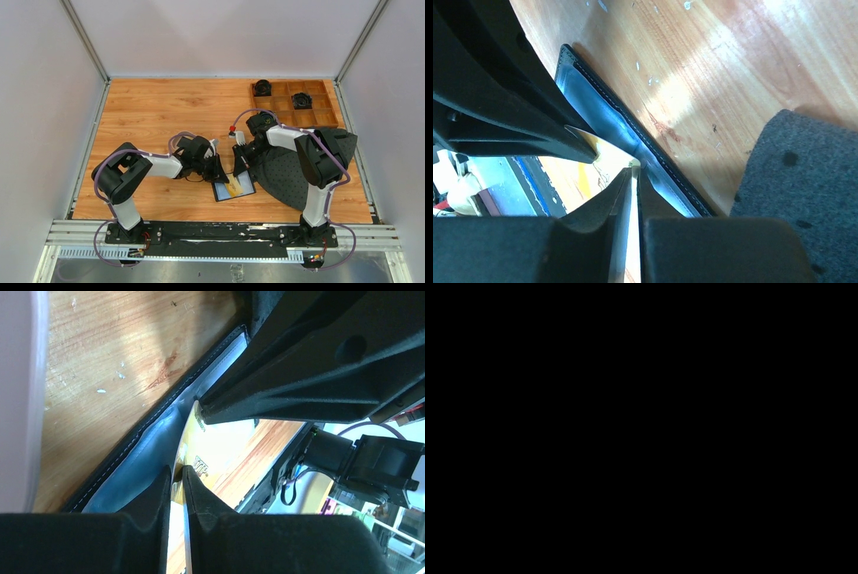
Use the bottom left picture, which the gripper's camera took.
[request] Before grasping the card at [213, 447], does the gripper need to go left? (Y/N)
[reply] N
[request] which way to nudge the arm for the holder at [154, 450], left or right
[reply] Left
